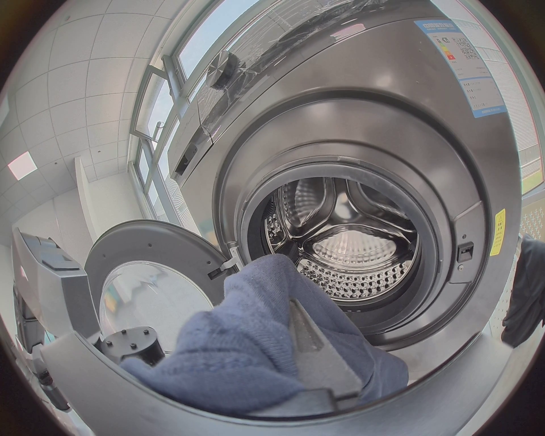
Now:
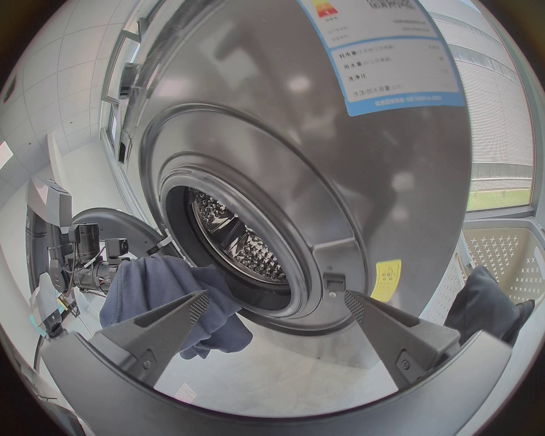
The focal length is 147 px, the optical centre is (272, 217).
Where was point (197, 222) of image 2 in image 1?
[267, 241]
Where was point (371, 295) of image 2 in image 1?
[491, 250]
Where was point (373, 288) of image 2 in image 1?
[493, 241]
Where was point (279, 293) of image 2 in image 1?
[371, 309]
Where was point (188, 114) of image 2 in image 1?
[341, 100]
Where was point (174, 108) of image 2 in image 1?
[321, 93]
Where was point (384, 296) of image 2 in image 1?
[498, 247]
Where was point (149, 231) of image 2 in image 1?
[211, 250]
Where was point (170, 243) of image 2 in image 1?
[235, 265]
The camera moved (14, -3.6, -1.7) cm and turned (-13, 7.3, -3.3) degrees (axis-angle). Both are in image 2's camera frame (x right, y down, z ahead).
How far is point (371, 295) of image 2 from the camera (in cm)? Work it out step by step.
In image 1: (491, 250)
Lens distortion: too large to triangulate
Depth ≈ 10.9 cm
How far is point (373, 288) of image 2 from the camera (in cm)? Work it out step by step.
In image 1: (493, 241)
Lens distortion: too large to triangulate
Depth ≈ 10.5 cm
